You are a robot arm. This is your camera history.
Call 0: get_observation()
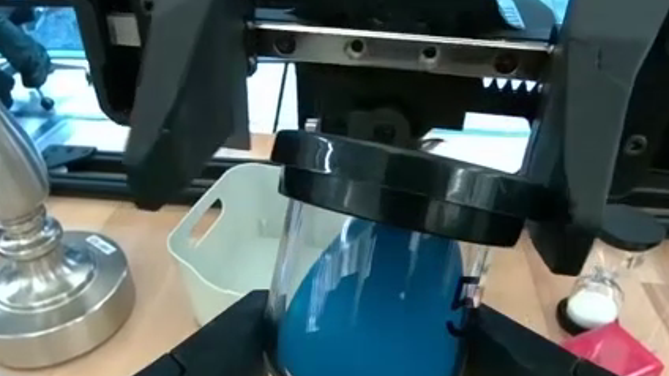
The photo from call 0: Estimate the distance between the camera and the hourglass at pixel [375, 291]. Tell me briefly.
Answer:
About 8.2 centimeters from the camera.
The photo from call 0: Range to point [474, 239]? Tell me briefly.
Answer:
Maybe 8.2 centimeters.
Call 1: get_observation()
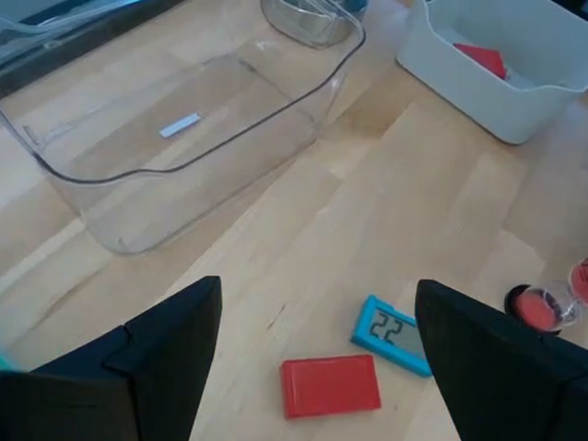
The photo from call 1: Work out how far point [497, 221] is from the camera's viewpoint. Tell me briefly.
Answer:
Point [497, 221] sits about 38.1 centimeters away.
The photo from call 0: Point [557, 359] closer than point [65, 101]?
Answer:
Yes
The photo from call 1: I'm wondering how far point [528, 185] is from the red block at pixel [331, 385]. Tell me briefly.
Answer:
roughly 29.9 centimeters
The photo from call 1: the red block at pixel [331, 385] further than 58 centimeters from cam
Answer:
No
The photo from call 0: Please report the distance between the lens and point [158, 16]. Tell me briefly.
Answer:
About 10.4 centimeters.
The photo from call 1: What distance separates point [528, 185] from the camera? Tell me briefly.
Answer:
Roughly 41.4 centimeters from the viewpoint.
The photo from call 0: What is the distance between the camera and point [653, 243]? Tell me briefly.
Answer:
Depth: 34.6 centimeters.
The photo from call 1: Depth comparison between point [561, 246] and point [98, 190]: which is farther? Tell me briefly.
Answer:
Looks like point [561, 246].
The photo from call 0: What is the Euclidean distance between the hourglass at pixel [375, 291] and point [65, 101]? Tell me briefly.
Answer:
My estimate is 312.0 centimeters.
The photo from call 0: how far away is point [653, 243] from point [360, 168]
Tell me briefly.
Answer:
Around 33.9 centimeters, point to point.
